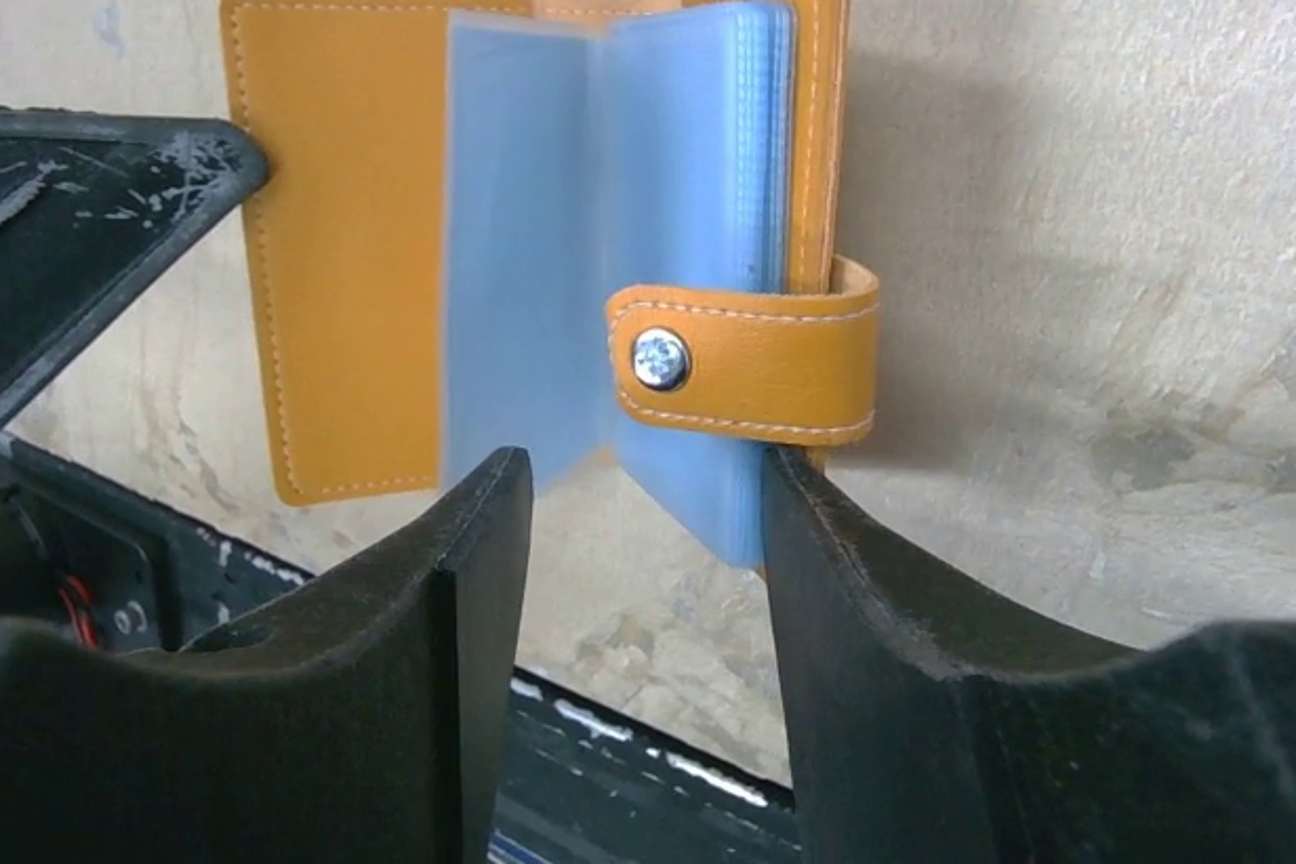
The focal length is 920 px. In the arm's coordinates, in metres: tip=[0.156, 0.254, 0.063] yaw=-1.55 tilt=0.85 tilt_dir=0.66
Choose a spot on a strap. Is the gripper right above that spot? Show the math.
Strap: at (783, 350)
Where the gripper would land: (680, 449)
Gap right in the picture: about 0.028 m
Gap up in the picture: about 0.024 m
Picture right, in the arm's axes = (cos(yaw), sin(yaw)) = (cos(-1.55), sin(-1.55)) = (0.021, -1.000)
Picture up, in the arm's axes = (-sin(yaw), cos(yaw)) = (1.000, 0.021)
Move = gap right * picture right + gap up * picture up = 0.028 * (0.021, -1.000) + 0.024 * (1.000, 0.021) = (0.025, -0.027) m
Goal = tip + move = (0.156, 0.254) + (0.025, -0.027) = (0.181, 0.227) m
Length of the move = sqrt(0.025^2 + (-0.027)^2) = 0.037 m
Lined up (within 0.02 m)? 0.037 >= 0.02, so no
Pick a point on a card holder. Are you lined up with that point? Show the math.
Card holder: at (337, 55)
Where the gripper would land: (680, 449)
Gap right in the picture: about -0.070 m
Gap up in the picture: about 0.067 m
Picture right, in the arm's axes = (cos(yaw), sin(yaw)) = (cos(-1.55), sin(-1.55)) = (0.021, -1.000)
Picture up, in the arm's axes = (-sin(yaw), cos(yaw)) = (1.000, 0.021)
Move = gap right * picture right + gap up * picture up = -0.070 * (0.021, -1.000) + 0.067 * (1.000, 0.021) = (0.066, 0.071) m
Goal = tip + move = (0.156, 0.254) + (0.066, 0.071) = (0.222, 0.325) m
Length of the move = sqrt(0.066^2 + 0.071^2) = 0.097 m
Lined up (within 0.02 m)? 0.097 >= 0.02, so no
